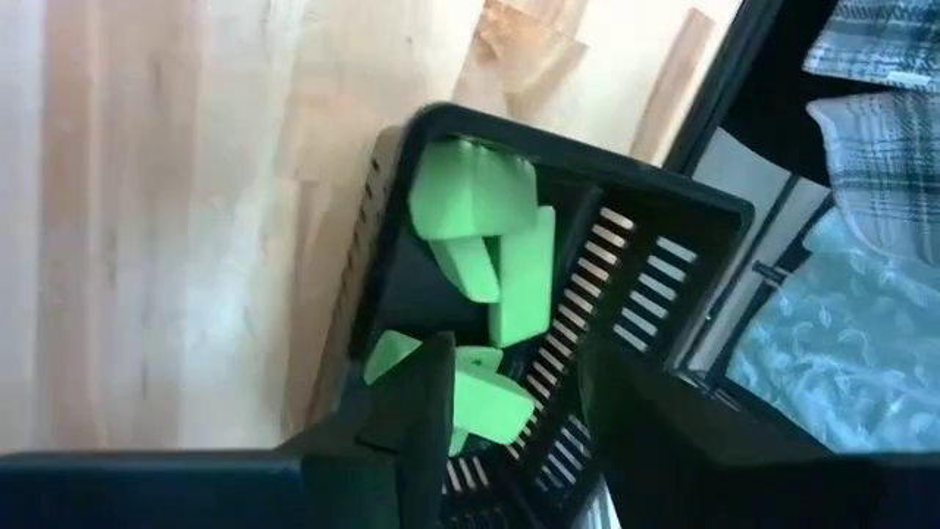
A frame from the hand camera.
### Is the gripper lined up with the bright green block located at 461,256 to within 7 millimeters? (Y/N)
N

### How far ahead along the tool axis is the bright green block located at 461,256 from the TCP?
3.9 centimeters

